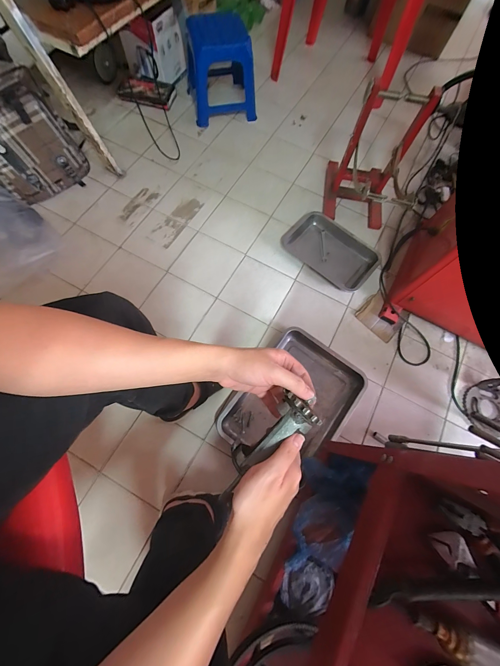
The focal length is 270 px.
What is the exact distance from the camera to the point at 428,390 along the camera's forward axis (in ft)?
2.612

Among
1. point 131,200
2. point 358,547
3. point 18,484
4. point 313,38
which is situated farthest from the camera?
point 313,38

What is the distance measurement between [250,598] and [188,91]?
1.741 m

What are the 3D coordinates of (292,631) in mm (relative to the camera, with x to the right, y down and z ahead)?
(82, 578, 516)

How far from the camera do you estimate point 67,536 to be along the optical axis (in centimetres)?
36.9

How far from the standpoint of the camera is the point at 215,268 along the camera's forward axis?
35.74 inches

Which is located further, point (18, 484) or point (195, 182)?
point (195, 182)

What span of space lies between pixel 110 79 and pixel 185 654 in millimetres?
1717

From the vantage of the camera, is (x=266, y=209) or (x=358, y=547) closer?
(x=358, y=547)

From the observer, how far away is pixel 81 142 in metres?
1.042

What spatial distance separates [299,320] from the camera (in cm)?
86.5

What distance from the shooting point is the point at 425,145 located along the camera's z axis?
1.066 metres

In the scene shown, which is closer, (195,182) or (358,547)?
(358,547)

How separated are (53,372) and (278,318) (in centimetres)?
67.5

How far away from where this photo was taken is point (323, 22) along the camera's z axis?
1.269 m

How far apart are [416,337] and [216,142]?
3.511 ft

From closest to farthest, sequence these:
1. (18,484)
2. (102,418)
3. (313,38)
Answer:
(18,484)
(102,418)
(313,38)

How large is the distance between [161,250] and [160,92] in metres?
0.715

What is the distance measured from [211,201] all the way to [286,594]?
3.826ft

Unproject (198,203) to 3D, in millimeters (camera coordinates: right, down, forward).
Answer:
(-193, -487, 1005)

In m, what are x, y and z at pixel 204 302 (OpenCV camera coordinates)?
(-0.151, -0.101, 0.883)

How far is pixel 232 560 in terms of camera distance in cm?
24.5

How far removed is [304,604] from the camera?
55.8 centimetres
